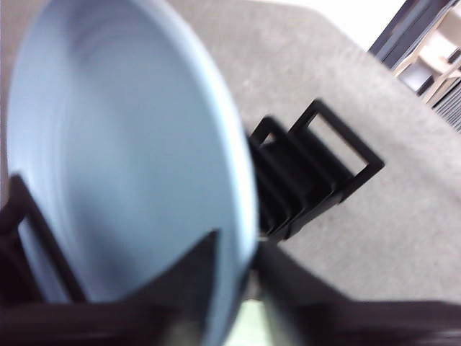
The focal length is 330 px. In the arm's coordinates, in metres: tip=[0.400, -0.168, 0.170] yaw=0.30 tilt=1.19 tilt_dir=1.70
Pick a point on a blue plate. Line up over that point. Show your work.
Blue plate: at (123, 158)
Where the gripper would land: (235, 239)
Gap right in the image ≈ -0.056 m
Gap up in the image ≈ 0.074 m
Image right, in the arm's axes = (cos(yaw), sin(yaw)) = (cos(0.30), sin(0.30)) = (0.955, 0.296)
Image up, in the arm's axes = (-sin(yaw), cos(yaw)) = (-0.296, 0.955)
Move = gap right × image right + gap up × image up = -0.056 × (0.955, 0.296) + 0.074 × (-0.296, 0.955) = (-0.075, 0.054) m
Goal = tip + move = (0.400, -0.168) + (-0.075, 0.054) = (0.325, -0.114) m
Length of the move = √((-0.075)² + 0.054²) = 0.092 m
Lined up already (within 0.02 m)? 0.092 ≥ 0.02, so no
